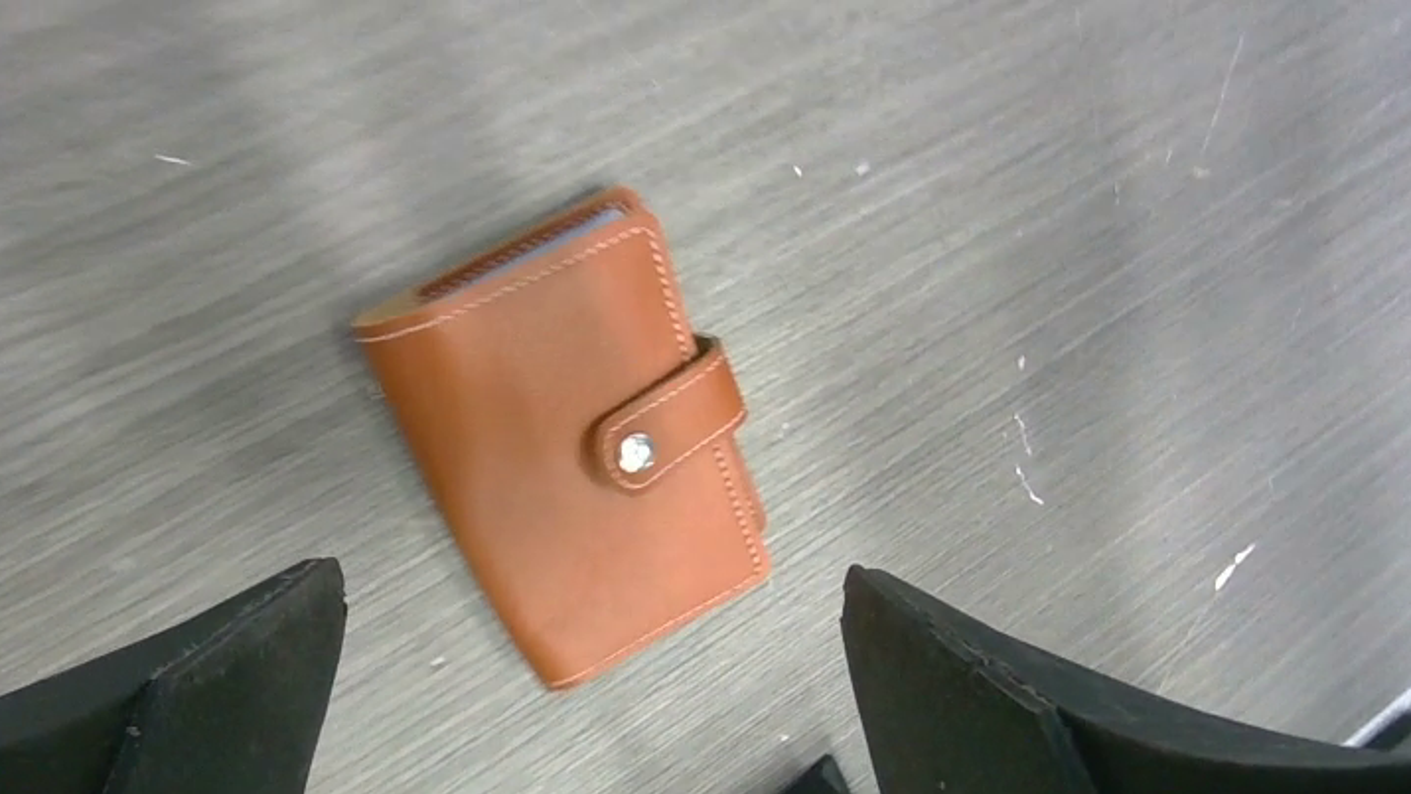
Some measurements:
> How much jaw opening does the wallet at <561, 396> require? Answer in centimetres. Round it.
8 cm
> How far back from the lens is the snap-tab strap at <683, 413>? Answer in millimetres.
210 mm
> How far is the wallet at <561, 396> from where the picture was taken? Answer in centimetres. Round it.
20 cm
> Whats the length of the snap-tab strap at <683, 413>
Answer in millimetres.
42 mm
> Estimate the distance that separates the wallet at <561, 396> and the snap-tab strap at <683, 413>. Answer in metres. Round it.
0.03 m
